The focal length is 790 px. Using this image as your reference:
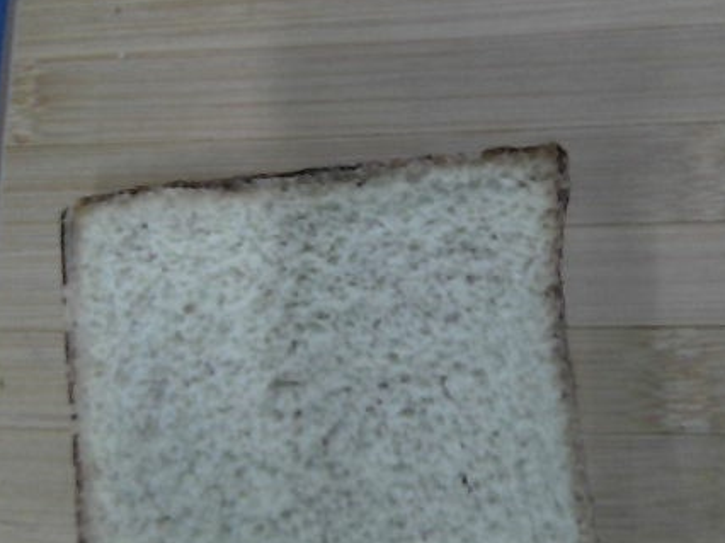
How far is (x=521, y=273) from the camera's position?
0.16 meters

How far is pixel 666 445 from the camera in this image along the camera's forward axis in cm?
16.2

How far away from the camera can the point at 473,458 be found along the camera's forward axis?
0.16 meters

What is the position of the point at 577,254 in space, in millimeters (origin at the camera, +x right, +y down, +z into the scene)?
(48, -4, 172)

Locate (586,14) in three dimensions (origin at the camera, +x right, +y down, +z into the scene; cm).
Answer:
(5.2, -5.9, 18.0)

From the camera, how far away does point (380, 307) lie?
16.3cm

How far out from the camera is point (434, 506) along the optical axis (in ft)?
0.51

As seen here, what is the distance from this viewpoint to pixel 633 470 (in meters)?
0.16

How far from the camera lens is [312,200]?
0.549 feet

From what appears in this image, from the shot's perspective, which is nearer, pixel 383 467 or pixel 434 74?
pixel 383 467

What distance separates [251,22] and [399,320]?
8.5cm

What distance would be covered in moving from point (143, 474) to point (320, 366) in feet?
0.14

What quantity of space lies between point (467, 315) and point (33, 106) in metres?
0.12

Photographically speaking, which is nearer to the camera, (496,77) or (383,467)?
(383,467)

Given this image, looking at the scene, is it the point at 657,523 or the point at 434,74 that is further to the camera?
the point at 434,74

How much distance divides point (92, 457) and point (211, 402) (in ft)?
0.09

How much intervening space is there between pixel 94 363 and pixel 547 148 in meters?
0.11

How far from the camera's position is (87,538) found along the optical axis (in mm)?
169

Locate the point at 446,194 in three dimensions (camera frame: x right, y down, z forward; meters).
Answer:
(0.018, -0.016, 0.164)

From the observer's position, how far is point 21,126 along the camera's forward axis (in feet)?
0.66
